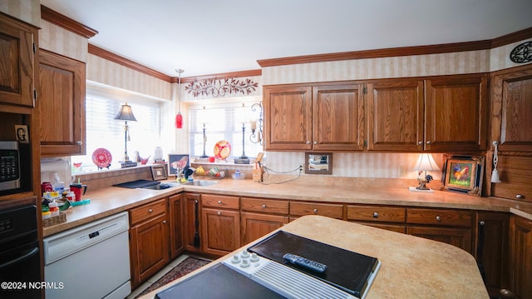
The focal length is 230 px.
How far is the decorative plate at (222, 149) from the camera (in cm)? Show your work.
Endpoints: (222, 139), (222, 160)
True span ≈ 29.9 cm
Span in pixels = 160 - 139 = 21 px
Distance from the camera = focal length · true span / span in pixels = 230 · 29.9 / 21 = 327.5 cm
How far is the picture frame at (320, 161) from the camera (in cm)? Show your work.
Endpoints: (304, 163), (332, 163)
True span ≈ 35.0 cm
Span in pixels = 332 - 304 = 28 px
Distance from the camera = focal length · true span / span in pixels = 230 · 35.0 / 28 = 287.5 cm
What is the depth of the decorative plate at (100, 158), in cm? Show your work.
Endpoints: (101, 147), (101, 168)
True span ≈ 23.7 cm
Span in pixels = 168 - 147 = 21 px
Distance from the camera = focal length · true span / span in pixels = 230 · 23.7 / 21 = 259.6 cm
